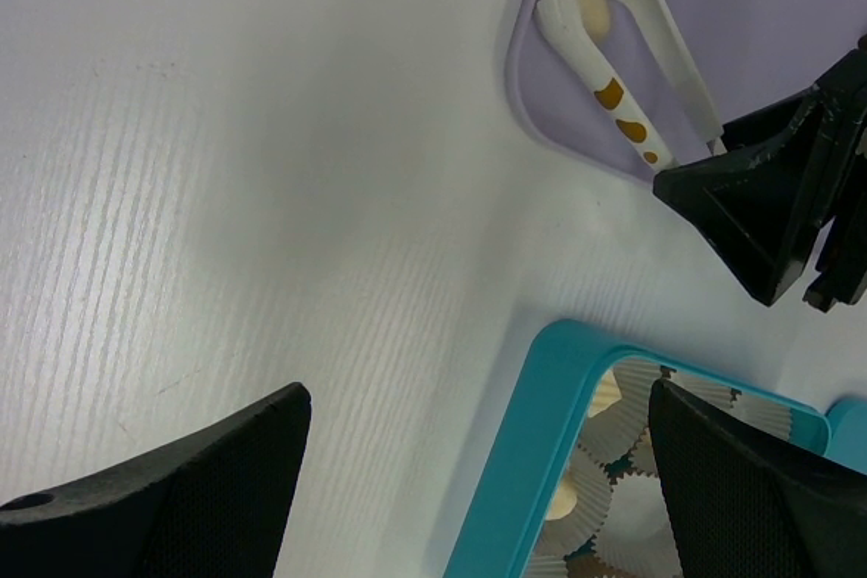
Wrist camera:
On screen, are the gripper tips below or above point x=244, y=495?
above

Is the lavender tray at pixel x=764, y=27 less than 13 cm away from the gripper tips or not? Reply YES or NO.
NO

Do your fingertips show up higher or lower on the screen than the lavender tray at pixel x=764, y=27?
lower

